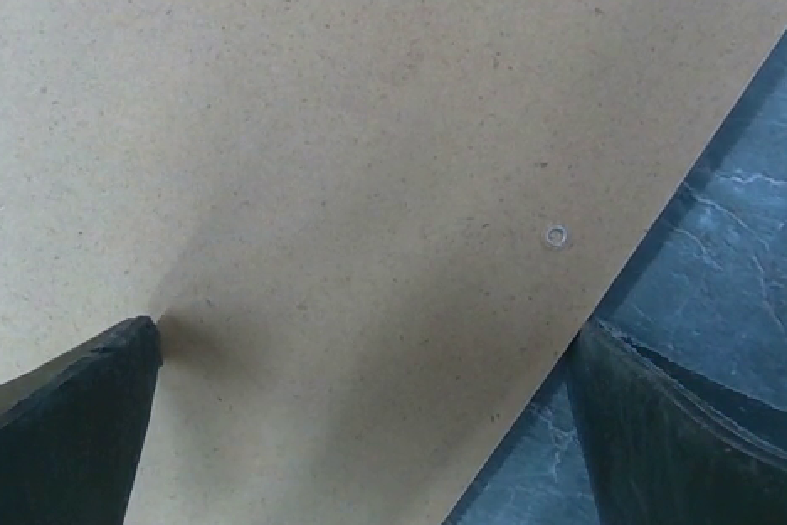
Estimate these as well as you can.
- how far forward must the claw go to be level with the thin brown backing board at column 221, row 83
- 1.7 inches
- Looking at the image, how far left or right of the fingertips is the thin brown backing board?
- 1.1 inches left
